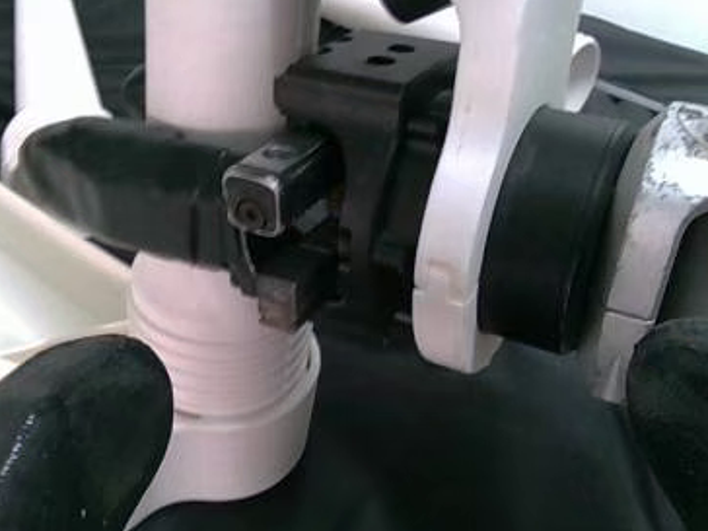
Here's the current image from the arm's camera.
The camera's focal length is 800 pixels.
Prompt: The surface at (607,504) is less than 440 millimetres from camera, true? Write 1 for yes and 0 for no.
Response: 1

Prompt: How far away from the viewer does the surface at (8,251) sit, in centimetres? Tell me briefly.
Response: The distance from the camera to the surface at (8,251) is 25.1 centimetres.

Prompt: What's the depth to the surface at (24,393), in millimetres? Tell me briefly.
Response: In this image, the depth of the surface at (24,393) is roughly 73 millimetres.

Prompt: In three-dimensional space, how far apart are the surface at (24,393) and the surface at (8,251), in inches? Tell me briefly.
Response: The surface at (24,393) and the surface at (8,251) sit about 7.7 inches from each other.

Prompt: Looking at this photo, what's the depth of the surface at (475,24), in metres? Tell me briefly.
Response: From where the picture was taken, the surface at (475,24) is about 0.120 metres away.

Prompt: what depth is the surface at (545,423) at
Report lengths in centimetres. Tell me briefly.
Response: The distance between the lens and the surface at (545,423) is 23.7 centimetres.

